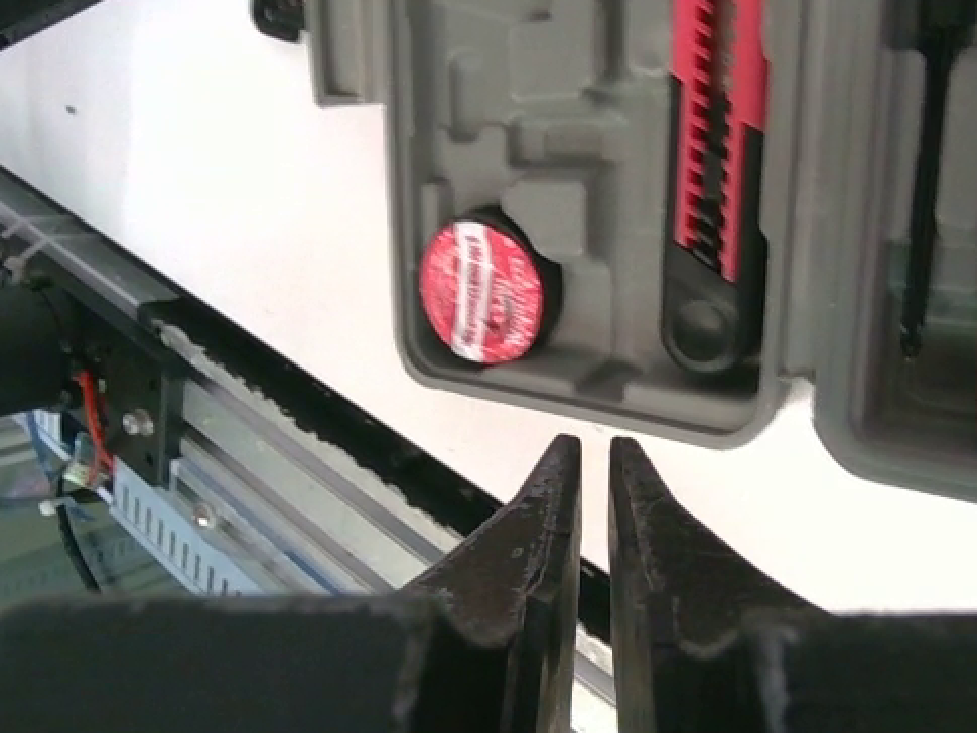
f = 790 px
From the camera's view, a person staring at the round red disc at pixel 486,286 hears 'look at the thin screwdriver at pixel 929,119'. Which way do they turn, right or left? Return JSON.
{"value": "right"}
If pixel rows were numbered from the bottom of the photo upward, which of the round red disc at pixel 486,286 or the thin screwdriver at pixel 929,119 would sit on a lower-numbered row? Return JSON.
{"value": "the round red disc"}
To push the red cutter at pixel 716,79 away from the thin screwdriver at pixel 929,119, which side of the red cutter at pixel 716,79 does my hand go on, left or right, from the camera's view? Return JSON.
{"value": "right"}
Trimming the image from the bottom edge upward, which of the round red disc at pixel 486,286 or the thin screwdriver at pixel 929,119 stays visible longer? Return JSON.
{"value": "the thin screwdriver"}
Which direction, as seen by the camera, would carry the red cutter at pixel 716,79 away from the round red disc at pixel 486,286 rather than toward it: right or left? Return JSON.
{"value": "right"}
